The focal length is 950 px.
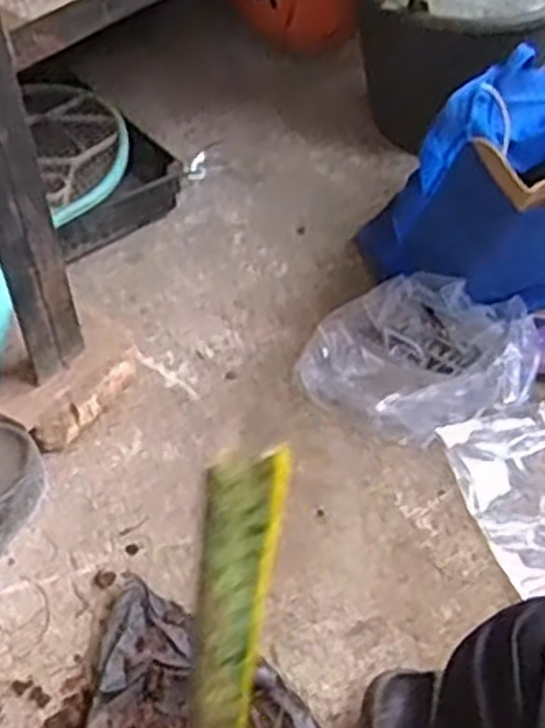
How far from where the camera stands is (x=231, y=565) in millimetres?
319

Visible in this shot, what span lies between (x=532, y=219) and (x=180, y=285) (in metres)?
0.40

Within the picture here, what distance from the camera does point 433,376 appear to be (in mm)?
930

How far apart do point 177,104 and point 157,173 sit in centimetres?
20.8

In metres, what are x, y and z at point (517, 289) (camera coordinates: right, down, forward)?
(0.242, -0.073, 0.929)

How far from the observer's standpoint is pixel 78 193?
1055mm

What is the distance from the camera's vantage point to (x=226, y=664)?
32.3 cm

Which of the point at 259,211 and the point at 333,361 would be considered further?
the point at 259,211

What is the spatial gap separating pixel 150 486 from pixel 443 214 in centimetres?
37.5

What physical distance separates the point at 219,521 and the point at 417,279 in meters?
0.67

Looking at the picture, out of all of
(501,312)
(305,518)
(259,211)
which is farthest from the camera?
(259,211)

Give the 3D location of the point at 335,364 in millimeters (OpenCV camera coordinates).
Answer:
(63, 2, 943)

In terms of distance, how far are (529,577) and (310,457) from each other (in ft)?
0.76

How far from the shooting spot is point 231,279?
3.486 feet

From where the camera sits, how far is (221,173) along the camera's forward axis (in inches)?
46.38

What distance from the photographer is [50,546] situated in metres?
0.82

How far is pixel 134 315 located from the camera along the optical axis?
3.373 ft

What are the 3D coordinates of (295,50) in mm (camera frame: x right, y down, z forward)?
(33, -403, 1278)

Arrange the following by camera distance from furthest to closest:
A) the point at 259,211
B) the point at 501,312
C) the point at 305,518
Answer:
the point at 259,211 > the point at 501,312 > the point at 305,518

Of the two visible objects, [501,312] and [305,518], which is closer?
[305,518]

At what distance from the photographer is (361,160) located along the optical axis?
3.933ft

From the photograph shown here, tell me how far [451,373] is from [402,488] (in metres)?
0.15
